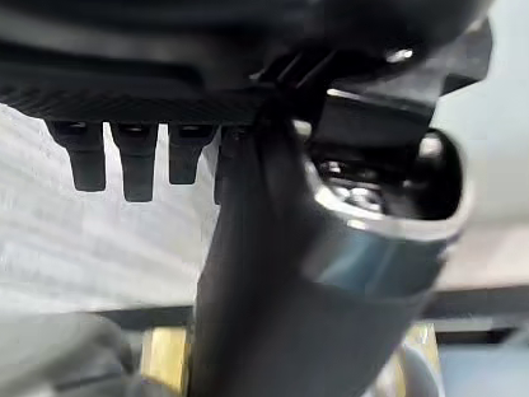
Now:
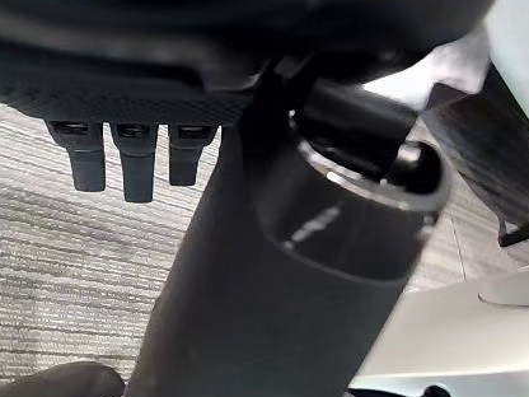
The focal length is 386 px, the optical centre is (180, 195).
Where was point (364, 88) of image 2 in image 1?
moved
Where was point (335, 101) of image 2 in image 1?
on the gripper
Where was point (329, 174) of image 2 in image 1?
moved
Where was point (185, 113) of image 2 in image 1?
on the gripper
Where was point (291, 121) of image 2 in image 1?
on the gripper
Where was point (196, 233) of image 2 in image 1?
on the gripper
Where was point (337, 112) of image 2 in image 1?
on the gripper
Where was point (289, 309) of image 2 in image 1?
on the gripper
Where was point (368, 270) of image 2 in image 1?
on the gripper
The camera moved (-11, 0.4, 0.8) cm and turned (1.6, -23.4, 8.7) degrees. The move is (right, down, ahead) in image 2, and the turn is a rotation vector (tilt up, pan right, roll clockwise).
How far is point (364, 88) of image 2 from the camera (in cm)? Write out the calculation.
Same point in image 1: it moved, so can't triangulate
Depth ≈ 6.2 cm
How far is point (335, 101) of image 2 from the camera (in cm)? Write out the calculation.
Same point in image 1: it moves with the camera, so can't triangulate
Depth ≈ 6.2 cm
